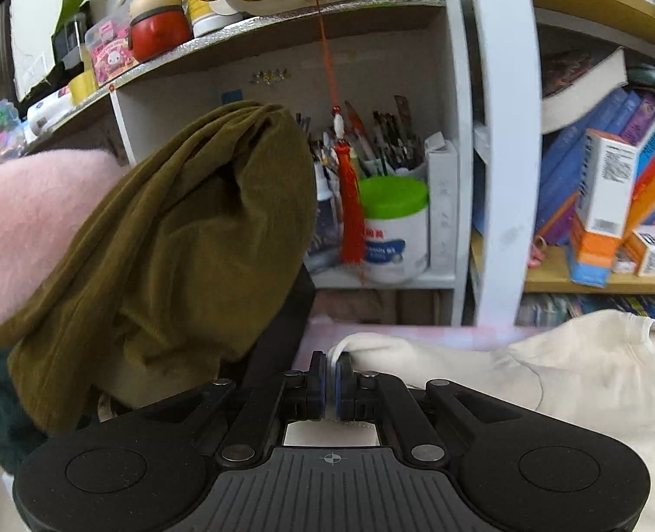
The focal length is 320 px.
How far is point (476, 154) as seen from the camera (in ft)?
0.88

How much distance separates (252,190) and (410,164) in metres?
0.27

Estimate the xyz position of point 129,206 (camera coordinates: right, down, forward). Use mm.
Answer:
(-111, -34, 157)

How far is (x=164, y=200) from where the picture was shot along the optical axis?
0.531 feet

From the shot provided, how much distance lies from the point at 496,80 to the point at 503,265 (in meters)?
0.15

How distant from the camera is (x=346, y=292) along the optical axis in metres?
0.37

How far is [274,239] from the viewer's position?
18.3 centimetres

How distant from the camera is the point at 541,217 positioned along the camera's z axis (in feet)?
0.95

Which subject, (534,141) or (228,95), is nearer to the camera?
(534,141)

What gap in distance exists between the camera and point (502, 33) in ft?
0.49

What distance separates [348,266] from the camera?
0.38m

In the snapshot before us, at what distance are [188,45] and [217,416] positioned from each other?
34.3 cm

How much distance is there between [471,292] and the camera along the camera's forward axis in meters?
0.35

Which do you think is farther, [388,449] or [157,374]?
[157,374]

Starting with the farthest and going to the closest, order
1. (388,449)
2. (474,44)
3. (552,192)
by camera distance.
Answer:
1. (552,192)
2. (474,44)
3. (388,449)

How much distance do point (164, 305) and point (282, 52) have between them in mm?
461

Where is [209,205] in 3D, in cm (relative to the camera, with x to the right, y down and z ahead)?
(-6.9, -3.6, 18.1)

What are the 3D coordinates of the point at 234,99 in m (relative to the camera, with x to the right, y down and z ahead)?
(-0.164, -0.294, 0.503)

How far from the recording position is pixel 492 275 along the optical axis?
25.7cm

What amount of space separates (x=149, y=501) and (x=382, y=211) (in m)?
0.30

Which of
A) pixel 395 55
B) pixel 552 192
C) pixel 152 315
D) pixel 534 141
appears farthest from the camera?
pixel 395 55

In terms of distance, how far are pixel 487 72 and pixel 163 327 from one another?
25.4 cm

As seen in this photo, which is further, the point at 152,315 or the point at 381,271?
the point at 381,271
